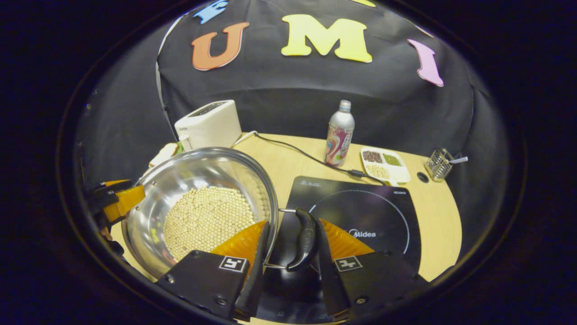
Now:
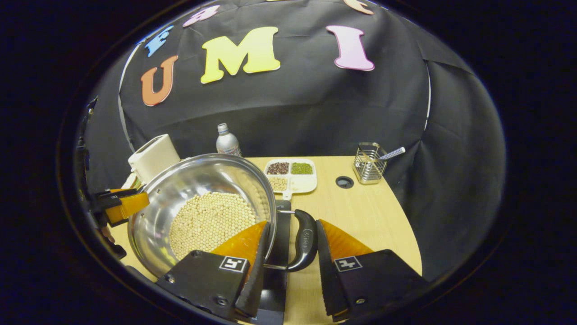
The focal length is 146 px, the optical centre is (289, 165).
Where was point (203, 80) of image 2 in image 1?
[284, 51]
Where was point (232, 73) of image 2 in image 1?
[322, 53]
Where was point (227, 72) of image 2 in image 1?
[316, 50]
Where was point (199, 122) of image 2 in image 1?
[270, 94]
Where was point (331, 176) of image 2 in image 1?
[413, 171]
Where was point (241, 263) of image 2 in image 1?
on the gripper
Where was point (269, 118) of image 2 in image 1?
[355, 105]
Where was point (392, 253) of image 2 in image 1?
on the gripper
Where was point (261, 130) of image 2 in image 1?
hidden
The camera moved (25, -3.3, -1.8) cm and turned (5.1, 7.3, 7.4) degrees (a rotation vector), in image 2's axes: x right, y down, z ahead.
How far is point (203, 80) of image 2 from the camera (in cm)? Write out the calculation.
Same point in image 1: (284, 51)
Lens distortion: too large to triangulate
Estimated depth ≈ 44.7 cm
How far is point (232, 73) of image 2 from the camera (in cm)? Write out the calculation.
Same point in image 1: (322, 53)
Lens distortion: too large to triangulate
Estimated depth ≈ 45.0 cm
